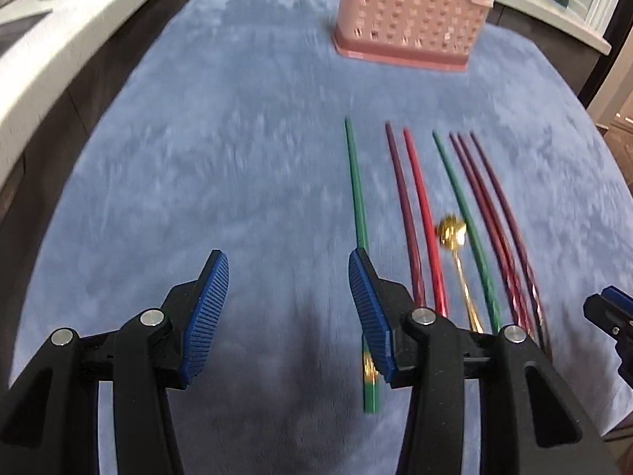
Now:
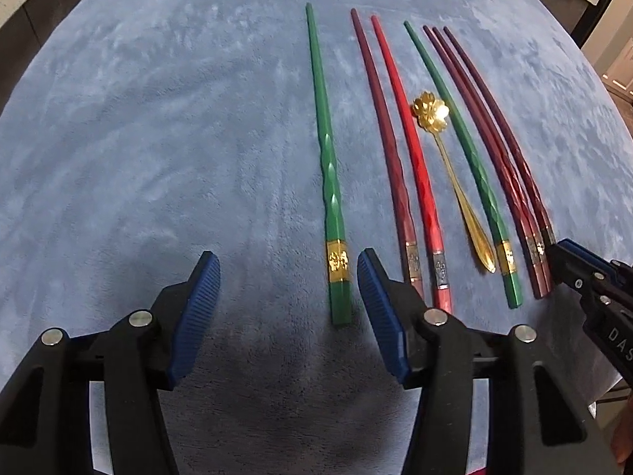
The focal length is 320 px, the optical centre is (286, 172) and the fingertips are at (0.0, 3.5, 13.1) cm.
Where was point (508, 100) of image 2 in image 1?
[520, 203]
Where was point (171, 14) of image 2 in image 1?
[220, 124]
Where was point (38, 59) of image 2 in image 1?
[88, 155]
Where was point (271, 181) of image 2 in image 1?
[321, 305]
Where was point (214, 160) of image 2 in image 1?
[274, 286]
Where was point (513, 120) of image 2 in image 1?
[523, 223]
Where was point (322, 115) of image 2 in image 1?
[362, 241]
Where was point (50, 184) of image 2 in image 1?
[122, 295]
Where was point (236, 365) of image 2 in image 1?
[292, 441]
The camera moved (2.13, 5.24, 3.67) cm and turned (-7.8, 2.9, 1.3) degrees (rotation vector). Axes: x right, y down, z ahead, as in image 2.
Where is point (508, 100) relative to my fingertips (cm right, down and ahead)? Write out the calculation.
Match in image 1: (520, 203)
Lens distortion: too large to triangulate
Estimated depth ~ 21.9 cm
Right of the camera ~ 18.8 cm
Down from the camera ~ -6.1 cm
From the fingertips = (right, down, depth) - fingertips = (18.8, -6.1, 21.9) - (0.0, 3.5, 13.1) = (18.8, -9.6, 8.8) cm
Between the fingers? no
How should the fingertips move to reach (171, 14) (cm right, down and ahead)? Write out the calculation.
Match in image 1: (220, 124)
Lens distortion: too large to triangulate
Estimated depth ~ 23.1 cm
Right of the camera ~ -9.6 cm
Down from the camera ~ -13.1 cm
From the fingertips = (right, down, depth) - fingertips = (-9.6, -13.1, 23.1) - (0.0, 3.5, 13.1) = (-9.6, -16.6, 10.0) cm
Between the fingers? no
